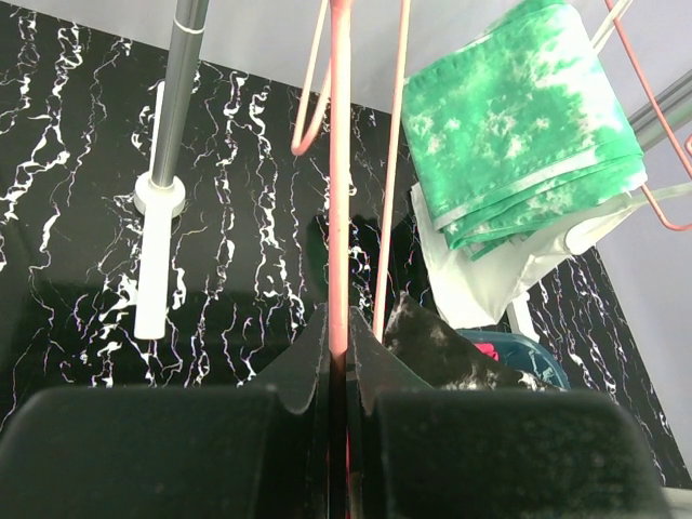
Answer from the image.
Need depth of the spot at pixel (x=270, y=29) from the camera.
=> Maybe 637 millimetres.
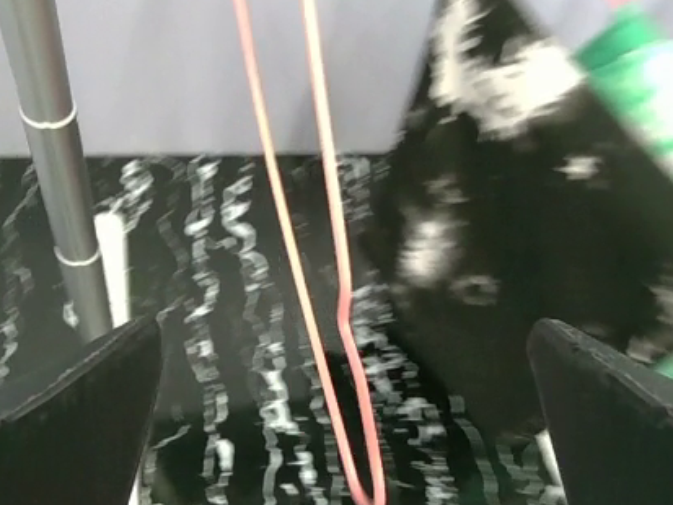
Need depth of the spot at pixel (x=199, y=193) from the camera.
=> Maybe 700 millimetres.
